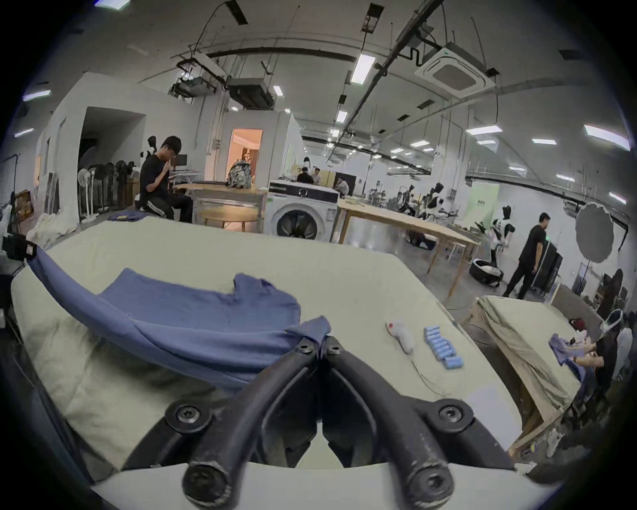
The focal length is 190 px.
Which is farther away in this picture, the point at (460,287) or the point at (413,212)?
The point at (413,212) is farther.
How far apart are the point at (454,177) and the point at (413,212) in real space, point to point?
It comes to 205cm.
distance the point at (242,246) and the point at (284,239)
roughly 26cm
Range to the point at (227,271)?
That's 62cm.
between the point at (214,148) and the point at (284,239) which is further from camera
That's the point at (214,148).
